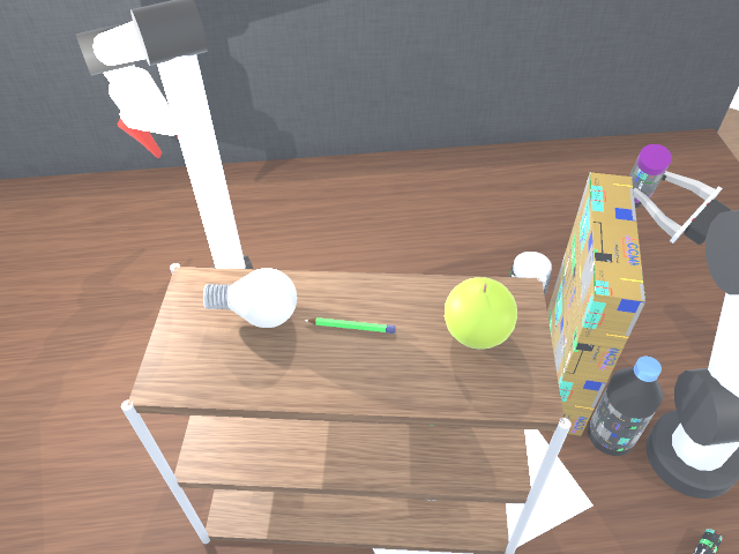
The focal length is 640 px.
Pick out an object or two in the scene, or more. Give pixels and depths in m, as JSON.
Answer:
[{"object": "bottle", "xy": [626, 407], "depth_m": 0.830}, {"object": "pencil", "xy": [352, 324], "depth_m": 0.636}, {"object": "bulb", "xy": [255, 297], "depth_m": 0.604}]

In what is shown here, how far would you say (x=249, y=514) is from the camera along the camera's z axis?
858 millimetres

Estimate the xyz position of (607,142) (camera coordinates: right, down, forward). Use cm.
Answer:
(51.8, -29.2, 139.7)

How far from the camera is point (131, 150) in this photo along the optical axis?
1327 millimetres

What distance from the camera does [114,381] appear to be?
3.335 ft

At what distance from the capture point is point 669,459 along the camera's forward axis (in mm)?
876

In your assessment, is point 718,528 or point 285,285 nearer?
point 285,285

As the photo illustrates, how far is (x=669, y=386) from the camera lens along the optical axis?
0.993m

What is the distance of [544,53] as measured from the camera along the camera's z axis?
4.091 feet

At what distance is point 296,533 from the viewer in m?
0.840

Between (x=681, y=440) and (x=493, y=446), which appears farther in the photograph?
(x=681, y=440)

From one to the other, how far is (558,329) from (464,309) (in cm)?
40.0

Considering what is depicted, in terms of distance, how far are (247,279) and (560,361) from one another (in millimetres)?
474

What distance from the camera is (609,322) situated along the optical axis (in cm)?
74.3

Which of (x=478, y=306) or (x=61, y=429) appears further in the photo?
(x=61, y=429)

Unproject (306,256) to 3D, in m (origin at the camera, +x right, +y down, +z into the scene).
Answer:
(-0.116, -0.037, 1.188)

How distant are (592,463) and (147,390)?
24.82 inches

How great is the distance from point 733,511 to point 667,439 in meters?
0.120
